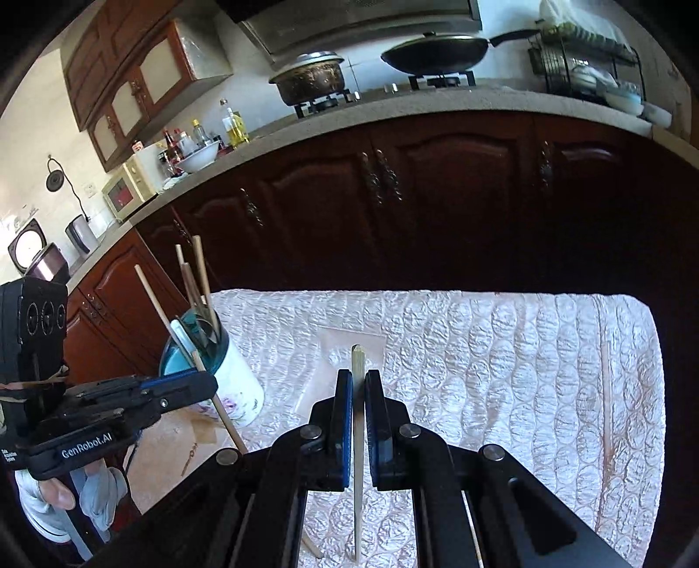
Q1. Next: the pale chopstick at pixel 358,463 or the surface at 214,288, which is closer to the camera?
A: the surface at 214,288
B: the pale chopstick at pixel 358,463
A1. B

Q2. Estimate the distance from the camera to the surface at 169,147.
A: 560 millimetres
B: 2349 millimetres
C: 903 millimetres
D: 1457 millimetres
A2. C

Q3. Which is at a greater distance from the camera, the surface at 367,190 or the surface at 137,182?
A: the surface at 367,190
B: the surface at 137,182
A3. B

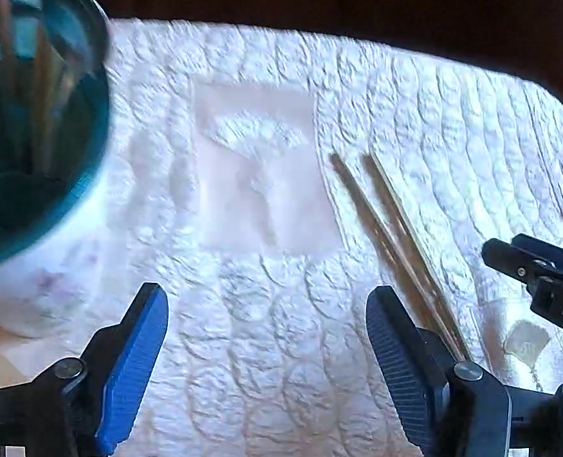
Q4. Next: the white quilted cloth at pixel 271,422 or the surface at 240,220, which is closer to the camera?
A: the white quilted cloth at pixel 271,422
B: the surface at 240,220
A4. A

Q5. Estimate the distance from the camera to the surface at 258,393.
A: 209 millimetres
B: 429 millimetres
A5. A

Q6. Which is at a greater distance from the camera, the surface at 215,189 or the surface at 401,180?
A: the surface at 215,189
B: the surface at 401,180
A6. B

